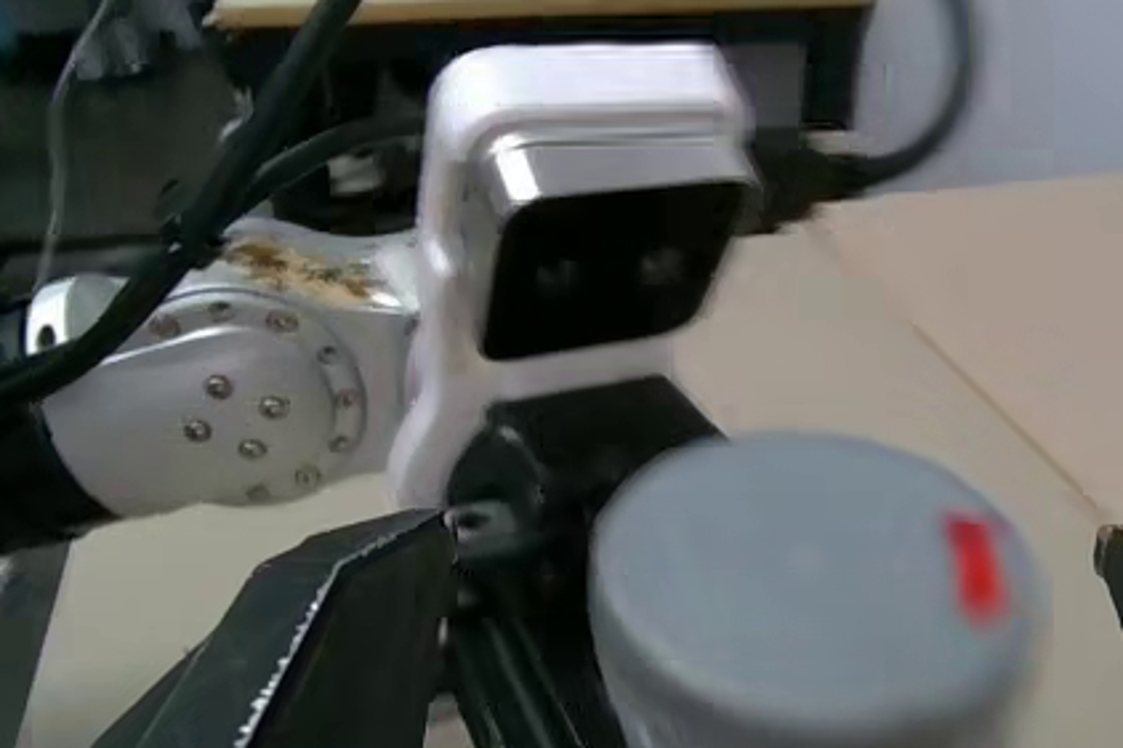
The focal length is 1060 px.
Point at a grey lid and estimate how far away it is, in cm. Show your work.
Pixel: (786, 592)
Endpoints: (592, 592), (1039, 592)
Span in pixels = 1039 − 592 = 447 px
True span ≈ 4.3 cm
Distance = focal length × true span ÷ span in pixels = 1060 × 4.3 ÷ 447 = 10.2 cm
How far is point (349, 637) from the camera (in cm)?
7.4
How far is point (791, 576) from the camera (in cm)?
10.2
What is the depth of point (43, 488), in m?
0.232
